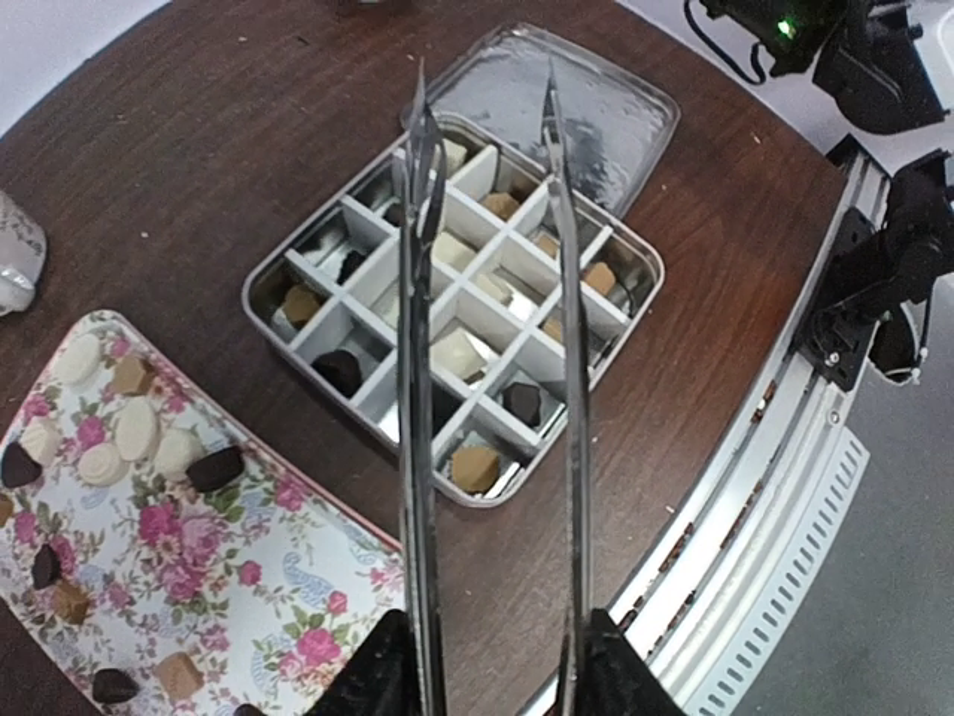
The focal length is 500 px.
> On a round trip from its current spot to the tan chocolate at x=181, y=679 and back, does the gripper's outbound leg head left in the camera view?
yes
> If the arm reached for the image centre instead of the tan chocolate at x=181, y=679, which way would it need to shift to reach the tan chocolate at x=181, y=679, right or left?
left
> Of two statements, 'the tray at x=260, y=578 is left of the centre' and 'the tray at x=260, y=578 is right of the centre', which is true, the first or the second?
the first
